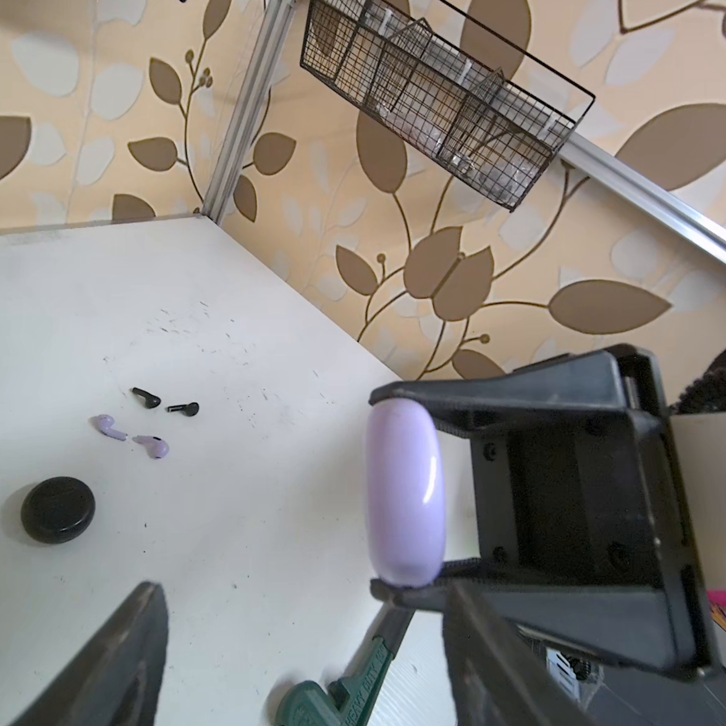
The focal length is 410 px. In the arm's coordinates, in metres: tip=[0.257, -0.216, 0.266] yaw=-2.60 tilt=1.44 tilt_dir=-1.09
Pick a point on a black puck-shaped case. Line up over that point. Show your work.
Black puck-shaped case: pixel (59, 510)
Where the gripper would land: below the image
Gap right in the image ≈ -0.096 m
Gap up in the image ≈ 0.153 m
Image right, in the arm's axes = (cos(yaw), sin(yaw)) = (cos(-2.60), sin(-2.60)) = (-0.857, -0.516)
Image up, in the arm's axes = (-sin(yaw), cos(yaw)) = (0.516, -0.857)
Move = gap right × image right + gap up × image up = -0.096 × (-0.857, -0.516) + 0.153 × (0.516, -0.857) = (0.161, -0.082) m
New position = tip + move = (0.257, -0.216) + (0.161, -0.082) = (0.418, -0.298) m
Length of the move = √(0.161² + (-0.082)²) = 0.181 m
Already lined up (within 0.02 m)? 0.181 ≥ 0.02, so no
